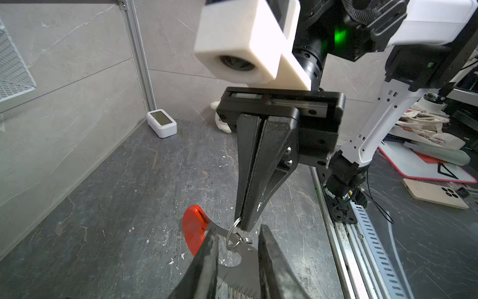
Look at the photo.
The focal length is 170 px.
[request] How far forward along the approach axis does the red handle at <196, 221> sit relative to the gripper's fingertips? Tell me briefly.
[reply] Roughly 0.04 m.
[request] The red handle at <196, 221>: left or right of the hand? Tell me briefly.
[reply] Left, no doubt.
